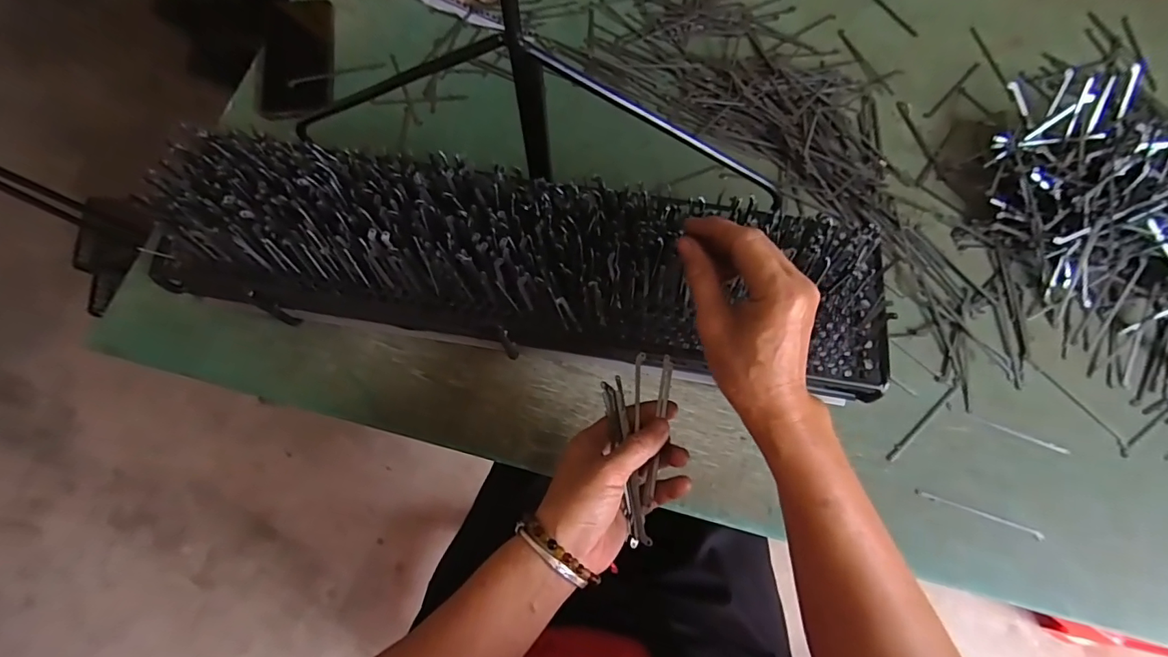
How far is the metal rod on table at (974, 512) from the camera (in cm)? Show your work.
Endpoints: (915, 490), (1045, 538)
Real span ≈ 12.2 cm
Apparent span = √((1045 - 915)² + (538 - 490)²) = 139 px
Focal length ≈ 500 px
Depth = focal length · real span / apparent span = 500 · 12.2 / 139 = 43.9 cm
